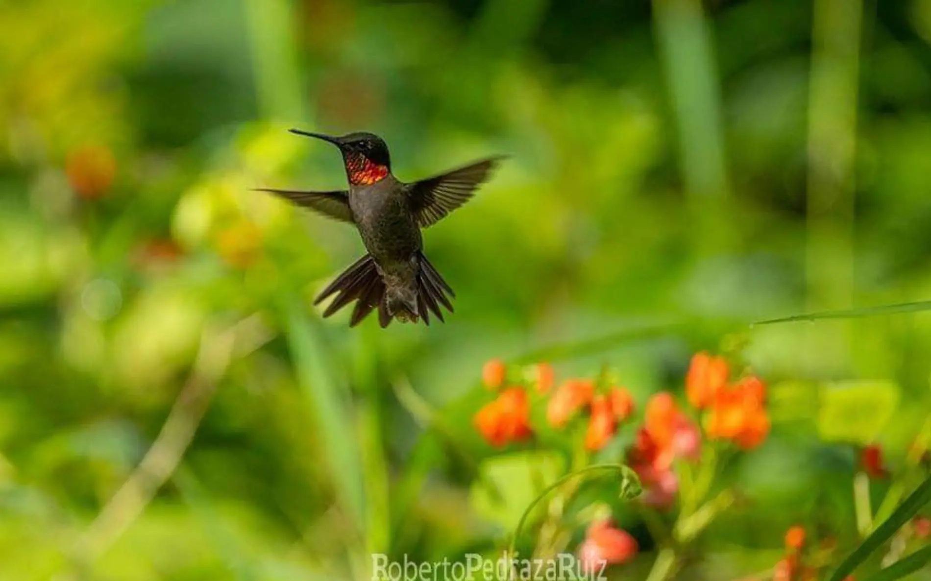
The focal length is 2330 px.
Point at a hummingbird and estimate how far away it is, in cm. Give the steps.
Pixel: (388, 230)
Opposite edges: (375, 135), (401, 321)
Apparent span = √((401 − 375)² + (321 − 135)²) = 188 px
Physical span ≈ 6.9 cm
Depth = focal length × physical span / apparent span = 2330 × 6.9 / 188 = 85.5 cm
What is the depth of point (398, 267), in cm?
85.1
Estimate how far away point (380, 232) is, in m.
0.85
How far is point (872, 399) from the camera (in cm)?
107.8
